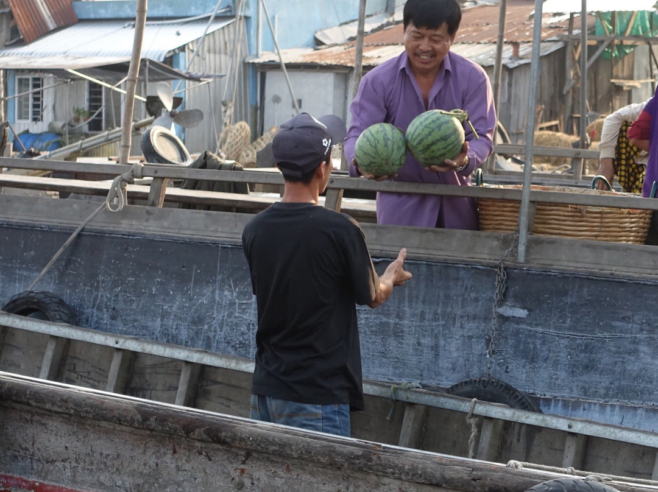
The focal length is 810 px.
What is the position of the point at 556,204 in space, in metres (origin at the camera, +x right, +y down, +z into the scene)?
(1.08, -0.20, 3.83)

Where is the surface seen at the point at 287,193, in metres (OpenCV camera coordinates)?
(-0.13, -0.17, 2.59)

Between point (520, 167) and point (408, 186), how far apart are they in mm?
8817

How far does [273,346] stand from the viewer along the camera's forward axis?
104 inches

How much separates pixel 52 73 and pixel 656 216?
19.8 metres

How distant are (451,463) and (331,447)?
362 mm

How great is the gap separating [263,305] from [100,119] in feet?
71.2

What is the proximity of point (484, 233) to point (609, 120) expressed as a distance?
2.15m

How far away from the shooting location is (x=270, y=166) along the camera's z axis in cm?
812

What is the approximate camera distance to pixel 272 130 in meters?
17.3

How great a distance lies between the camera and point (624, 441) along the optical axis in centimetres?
319

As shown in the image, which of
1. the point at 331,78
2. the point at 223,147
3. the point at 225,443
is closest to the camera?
the point at 225,443

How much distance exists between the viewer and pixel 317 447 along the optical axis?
2455 millimetres

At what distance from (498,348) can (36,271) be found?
2.78 m

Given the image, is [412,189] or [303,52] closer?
[412,189]

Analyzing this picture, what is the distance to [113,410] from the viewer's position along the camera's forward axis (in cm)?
276

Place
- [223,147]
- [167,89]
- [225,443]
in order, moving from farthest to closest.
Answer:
1. [223,147]
2. [167,89]
3. [225,443]

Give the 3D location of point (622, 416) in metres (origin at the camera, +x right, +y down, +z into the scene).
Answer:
(1.36, 0.79, 3.76)

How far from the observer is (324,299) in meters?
2.54

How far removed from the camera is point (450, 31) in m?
3.55

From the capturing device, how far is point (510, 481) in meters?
2.26

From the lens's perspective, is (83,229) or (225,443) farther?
(83,229)

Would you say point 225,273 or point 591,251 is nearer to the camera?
point 591,251
